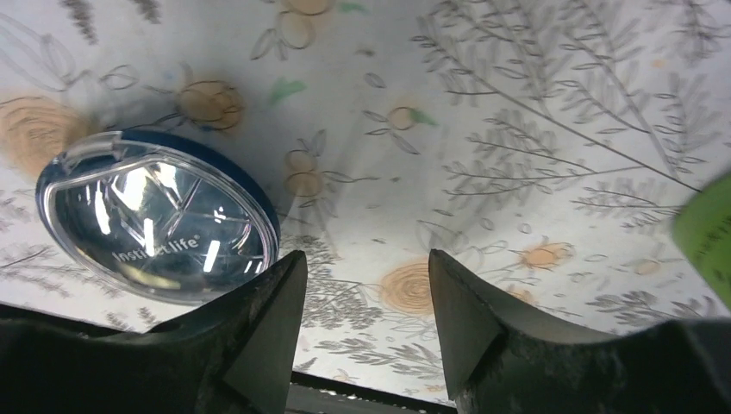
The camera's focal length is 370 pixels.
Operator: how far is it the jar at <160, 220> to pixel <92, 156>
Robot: About 3.0 cm.
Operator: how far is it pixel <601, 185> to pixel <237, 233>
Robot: About 13.3 cm.
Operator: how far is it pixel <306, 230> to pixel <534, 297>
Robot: About 11.3 cm.
